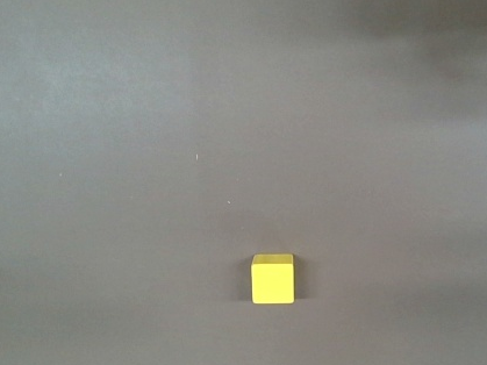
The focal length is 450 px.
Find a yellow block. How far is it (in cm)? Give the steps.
Pixel: (271, 267)
Endpoints: (252, 278), (293, 278)
Size in pixels = 293 - 252 = 41 px
Real size: about 4.8 cm
Distance = focal length * real size / size in pixels = 450 * 4.8 / 41 = 52.7 cm
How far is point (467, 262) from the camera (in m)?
0.581
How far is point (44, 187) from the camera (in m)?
0.565
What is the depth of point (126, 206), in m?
0.569
